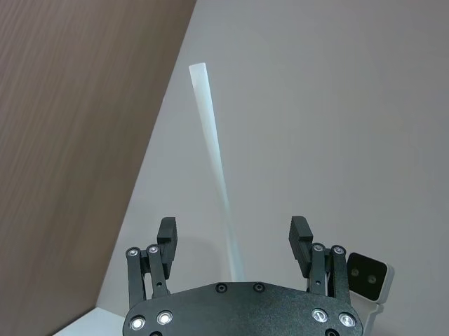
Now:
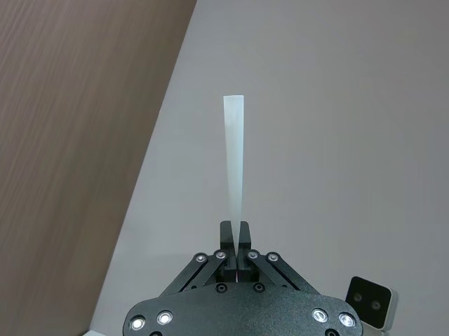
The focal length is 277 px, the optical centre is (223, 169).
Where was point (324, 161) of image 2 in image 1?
[327, 146]
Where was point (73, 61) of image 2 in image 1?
[79, 42]
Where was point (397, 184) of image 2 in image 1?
[399, 170]
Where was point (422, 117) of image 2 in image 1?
[427, 103]
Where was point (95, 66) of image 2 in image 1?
[101, 47]
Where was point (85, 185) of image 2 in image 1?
[92, 166]
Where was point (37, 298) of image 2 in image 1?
[46, 274]
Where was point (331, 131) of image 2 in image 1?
[335, 117]
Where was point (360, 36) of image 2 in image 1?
[367, 21]
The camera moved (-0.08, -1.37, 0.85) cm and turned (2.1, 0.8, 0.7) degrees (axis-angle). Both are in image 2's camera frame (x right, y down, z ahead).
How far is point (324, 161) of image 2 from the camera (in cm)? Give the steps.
Same point in image 1: (327, 146)
Lens distortion: small
Without the rotation = (327, 146) rotated by (-2.1, -0.8, -0.7) degrees = (322, 155)
Disparity in y = 155 - 161 = -6 px, too small to triangulate
Estimated depth ≈ 66.5 cm
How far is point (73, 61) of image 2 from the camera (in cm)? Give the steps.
Same point in image 1: (79, 42)
Lens distortion: small
Without the rotation = (79, 42) rotated by (-2.1, -0.8, -0.7) degrees = (75, 55)
Disparity in y = 55 - 61 = -6 px, too small to triangulate
Estimated depth ≈ 42.5 cm
